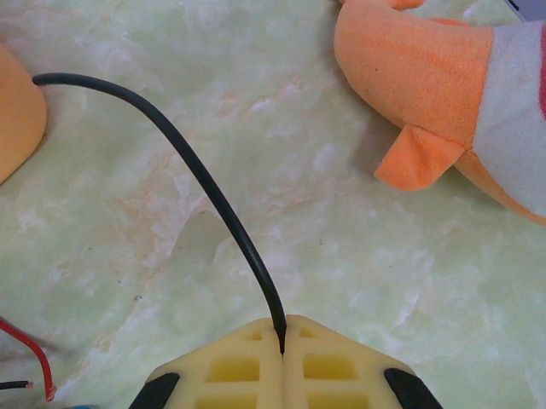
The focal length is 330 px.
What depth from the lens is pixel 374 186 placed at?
0.21m

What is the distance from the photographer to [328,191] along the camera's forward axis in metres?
0.21

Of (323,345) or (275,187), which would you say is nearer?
(323,345)

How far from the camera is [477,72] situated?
155mm

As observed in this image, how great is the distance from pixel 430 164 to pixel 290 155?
0.08 m

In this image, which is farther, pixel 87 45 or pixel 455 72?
pixel 87 45

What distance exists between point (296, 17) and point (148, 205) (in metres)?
0.17

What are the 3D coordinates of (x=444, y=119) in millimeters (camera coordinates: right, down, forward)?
(87, -44, 170)

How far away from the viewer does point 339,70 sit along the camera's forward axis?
0.23m

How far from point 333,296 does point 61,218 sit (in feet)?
0.56

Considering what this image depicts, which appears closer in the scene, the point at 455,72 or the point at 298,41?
the point at 455,72

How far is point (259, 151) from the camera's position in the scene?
0.22m

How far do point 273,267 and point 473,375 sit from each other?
132 millimetres

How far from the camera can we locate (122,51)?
228mm

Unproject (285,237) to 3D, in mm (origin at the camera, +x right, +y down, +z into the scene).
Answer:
(6, 20, 205)

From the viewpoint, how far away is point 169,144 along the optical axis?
214mm

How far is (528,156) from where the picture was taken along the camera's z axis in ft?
0.50
